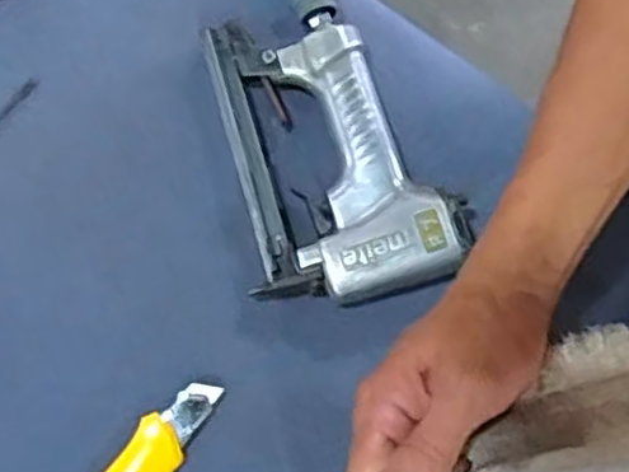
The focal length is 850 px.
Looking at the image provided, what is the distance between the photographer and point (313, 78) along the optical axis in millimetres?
540

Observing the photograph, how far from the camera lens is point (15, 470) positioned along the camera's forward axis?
501mm

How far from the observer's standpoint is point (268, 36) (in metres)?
0.553

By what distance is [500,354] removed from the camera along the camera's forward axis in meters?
0.349

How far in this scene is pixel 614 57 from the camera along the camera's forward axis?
13.93 inches

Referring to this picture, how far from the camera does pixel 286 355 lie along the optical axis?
0.524 m

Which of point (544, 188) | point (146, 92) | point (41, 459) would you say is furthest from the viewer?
point (146, 92)

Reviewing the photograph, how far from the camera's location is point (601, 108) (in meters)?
0.359

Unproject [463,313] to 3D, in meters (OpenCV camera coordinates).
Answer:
(0.062, 0.032, 0.360)

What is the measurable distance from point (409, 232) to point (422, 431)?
0.584 ft

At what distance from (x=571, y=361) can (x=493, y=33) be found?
1.056m

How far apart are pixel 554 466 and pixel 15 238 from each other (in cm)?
35.6

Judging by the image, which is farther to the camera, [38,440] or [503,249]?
[38,440]

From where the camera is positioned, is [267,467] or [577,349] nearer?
[577,349]

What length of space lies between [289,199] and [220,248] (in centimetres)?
5.3

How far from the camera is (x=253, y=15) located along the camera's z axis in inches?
21.81

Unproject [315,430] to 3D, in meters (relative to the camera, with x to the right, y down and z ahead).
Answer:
(0.001, 0.116, 0.513)

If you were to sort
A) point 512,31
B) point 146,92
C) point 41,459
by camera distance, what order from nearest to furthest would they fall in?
point 41,459 < point 146,92 < point 512,31

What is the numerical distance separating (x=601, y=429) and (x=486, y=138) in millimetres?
247

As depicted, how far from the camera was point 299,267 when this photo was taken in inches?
19.98

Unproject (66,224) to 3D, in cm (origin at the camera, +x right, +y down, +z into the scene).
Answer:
(-15.8, -0.7, 54.1)

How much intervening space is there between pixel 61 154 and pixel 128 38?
0.293 ft
